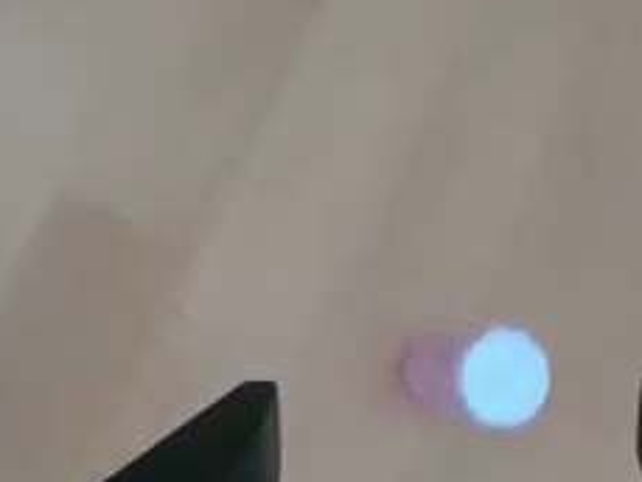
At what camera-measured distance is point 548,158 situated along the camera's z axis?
12.80 inches

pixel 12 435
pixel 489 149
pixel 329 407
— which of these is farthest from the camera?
pixel 489 149

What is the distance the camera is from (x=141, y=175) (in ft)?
0.966

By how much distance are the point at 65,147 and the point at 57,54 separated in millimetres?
29

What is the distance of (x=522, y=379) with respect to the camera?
247 mm

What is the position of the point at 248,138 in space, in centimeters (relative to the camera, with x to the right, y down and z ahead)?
(-2.3, -3.3, 30.3)

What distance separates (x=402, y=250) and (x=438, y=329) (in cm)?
3.0

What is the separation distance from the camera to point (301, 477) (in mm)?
295

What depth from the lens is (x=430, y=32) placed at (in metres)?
0.321

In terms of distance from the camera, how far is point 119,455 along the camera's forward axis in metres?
0.284

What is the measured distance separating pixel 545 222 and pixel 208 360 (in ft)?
0.419

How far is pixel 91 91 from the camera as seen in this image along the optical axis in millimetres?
294

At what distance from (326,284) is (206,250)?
4.1 cm

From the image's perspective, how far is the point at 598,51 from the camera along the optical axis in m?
0.334

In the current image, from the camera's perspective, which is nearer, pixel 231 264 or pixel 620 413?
pixel 231 264

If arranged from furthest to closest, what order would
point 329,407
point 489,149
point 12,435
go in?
point 489,149 → point 329,407 → point 12,435

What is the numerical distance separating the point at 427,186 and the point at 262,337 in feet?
0.253

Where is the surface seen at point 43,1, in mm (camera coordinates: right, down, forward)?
(-86, -75, 294)

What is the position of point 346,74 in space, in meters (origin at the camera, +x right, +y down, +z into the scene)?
(0.009, -0.057, 0.312)

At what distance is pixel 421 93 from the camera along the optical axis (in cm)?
31.7

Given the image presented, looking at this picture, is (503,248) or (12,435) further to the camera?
(503,248)

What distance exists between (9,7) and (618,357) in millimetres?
236
